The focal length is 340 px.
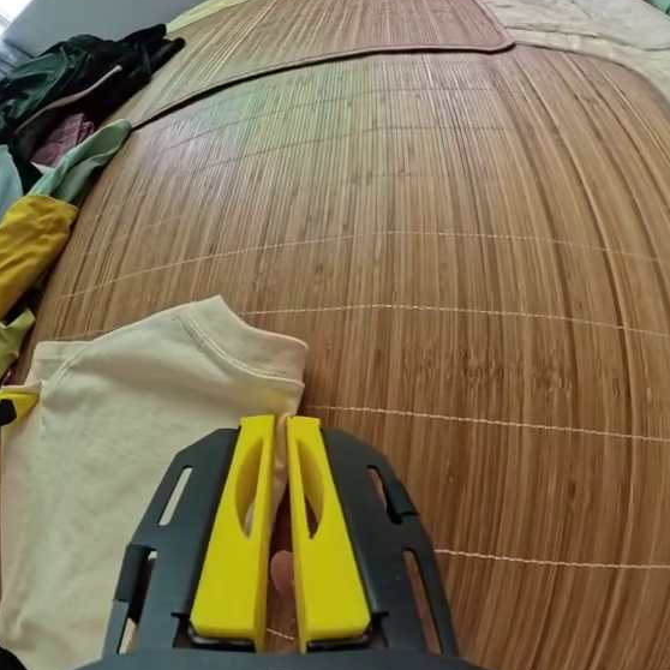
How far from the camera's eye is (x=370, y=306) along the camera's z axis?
0.240 m

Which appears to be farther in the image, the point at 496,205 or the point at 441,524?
the point at 496,205

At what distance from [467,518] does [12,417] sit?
44.9 centimetres

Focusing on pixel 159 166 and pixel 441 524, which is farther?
pixel 159 166

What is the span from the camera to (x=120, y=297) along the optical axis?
32.9 centimetres

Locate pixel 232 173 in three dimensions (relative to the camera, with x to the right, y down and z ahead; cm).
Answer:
(-10.3, -18.2, 34.8)

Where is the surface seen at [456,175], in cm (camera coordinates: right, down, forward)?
(10.3, -13.7, 27.1)

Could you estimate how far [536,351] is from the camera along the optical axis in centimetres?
20.0

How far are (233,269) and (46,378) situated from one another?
0.248 metres

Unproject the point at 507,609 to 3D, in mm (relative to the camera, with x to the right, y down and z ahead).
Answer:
(110, 146, 139)

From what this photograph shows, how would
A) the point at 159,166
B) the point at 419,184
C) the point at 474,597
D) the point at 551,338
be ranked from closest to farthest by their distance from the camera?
the point at 474,597
the point at 551,338
the point at 419,184
the point at 159,166

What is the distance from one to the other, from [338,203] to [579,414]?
0.781 ft

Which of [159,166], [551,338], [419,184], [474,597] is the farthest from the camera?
[159,166]

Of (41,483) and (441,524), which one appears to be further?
(41,483)

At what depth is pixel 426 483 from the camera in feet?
0.602

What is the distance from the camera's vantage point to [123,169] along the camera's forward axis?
45.5 cm

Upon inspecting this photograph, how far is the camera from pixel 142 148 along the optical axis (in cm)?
46.1

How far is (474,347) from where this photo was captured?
0.211m

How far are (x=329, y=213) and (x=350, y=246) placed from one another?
0.043m

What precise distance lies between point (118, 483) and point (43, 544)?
141mm

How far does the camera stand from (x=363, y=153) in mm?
307

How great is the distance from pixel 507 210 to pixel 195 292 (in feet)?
0.877

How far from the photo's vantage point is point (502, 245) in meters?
0.235
